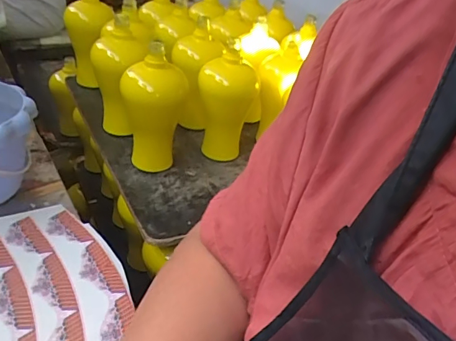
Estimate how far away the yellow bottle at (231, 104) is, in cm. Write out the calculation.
Edges: (227, 46), (227, 161)
True span: about 20.4 cm
Span in pixels = 161 - 46 = 115 px
Focal length: about 440 px
Distance from the camera = focal length * true span / span in pixels = 440 * 20.4 / 115 = 78.1 cm
